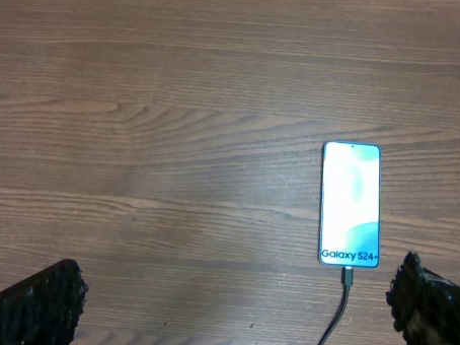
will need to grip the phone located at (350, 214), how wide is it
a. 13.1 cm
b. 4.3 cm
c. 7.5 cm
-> c.
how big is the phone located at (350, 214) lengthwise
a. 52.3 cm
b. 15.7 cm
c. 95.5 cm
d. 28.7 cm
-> b.
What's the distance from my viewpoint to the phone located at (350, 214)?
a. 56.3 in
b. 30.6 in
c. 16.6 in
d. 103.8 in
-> c.
